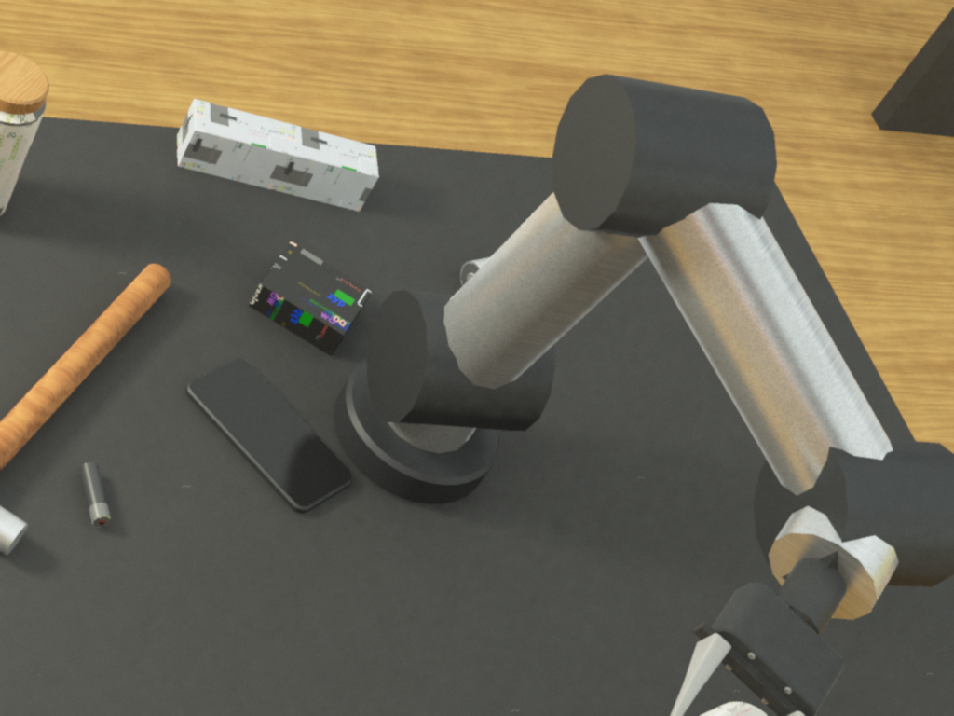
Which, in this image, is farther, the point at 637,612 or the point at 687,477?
the point at 687,477

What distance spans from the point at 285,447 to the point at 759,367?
1.396 feet

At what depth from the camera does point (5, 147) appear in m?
1.615

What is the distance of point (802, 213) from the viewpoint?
337.8 centimetres

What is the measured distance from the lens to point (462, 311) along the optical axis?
1585mm

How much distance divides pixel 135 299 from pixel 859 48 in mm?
2410

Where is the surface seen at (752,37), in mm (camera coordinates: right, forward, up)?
(490, 3666, 569)

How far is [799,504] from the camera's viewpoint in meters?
1.457

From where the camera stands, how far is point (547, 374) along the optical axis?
1646mm

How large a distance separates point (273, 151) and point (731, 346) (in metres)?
0.566

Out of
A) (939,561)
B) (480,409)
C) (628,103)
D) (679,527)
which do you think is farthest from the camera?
(679,527)

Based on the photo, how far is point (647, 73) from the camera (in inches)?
135.69

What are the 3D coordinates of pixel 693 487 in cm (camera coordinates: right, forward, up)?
(19.4, 185.0, -11.6)

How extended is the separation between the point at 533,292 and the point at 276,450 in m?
0.273

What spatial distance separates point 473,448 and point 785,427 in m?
0.352

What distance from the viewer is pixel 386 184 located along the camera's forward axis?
6.359 ft

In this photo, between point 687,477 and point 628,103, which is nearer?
point 628,103

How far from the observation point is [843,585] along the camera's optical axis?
4.682ft

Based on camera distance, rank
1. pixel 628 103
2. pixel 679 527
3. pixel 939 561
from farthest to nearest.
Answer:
pixel 679 527, pixel 939 561, pixel 628 103

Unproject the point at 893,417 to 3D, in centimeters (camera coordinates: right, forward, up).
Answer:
(41.3, 204.4, -5.9)

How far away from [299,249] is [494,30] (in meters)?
1.622

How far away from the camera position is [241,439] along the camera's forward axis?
1.643 m

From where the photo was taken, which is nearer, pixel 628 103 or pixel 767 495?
pixel 628 103
